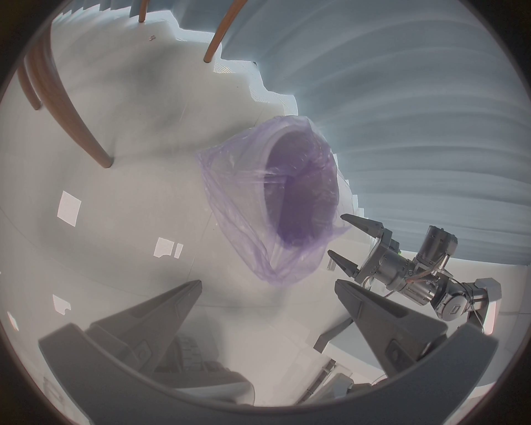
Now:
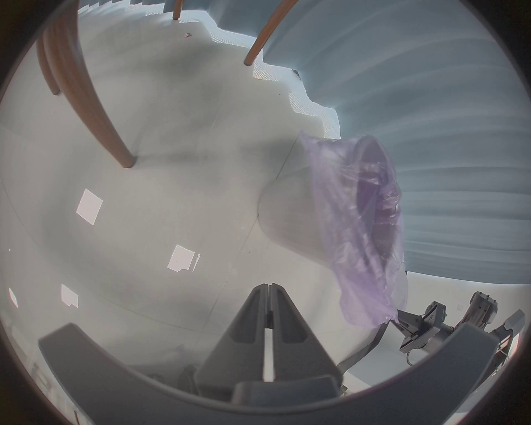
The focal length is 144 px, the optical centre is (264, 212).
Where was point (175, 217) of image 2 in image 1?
[151, 204]
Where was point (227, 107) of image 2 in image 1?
[189, 104]
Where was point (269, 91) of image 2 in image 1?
[228, 85]
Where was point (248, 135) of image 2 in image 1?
[209, 128]
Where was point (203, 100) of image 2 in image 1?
[167, 100]
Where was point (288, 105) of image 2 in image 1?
[247, 95]
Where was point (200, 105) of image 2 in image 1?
[165, 105]
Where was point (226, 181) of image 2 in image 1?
[191, 170]
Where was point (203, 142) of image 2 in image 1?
[170, 139]
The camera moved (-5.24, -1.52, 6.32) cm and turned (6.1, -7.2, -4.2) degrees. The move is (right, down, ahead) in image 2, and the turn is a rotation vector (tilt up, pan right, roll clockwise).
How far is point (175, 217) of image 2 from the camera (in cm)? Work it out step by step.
Match in image 1: (151, 204)
Lens distortion: too large to triangulate
Depth ≈ 25.8 cm
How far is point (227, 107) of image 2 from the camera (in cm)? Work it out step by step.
Match in image 1: (189, 104)
Lens distortion: too large to triangulate
Depth ≈ 29.7 cm
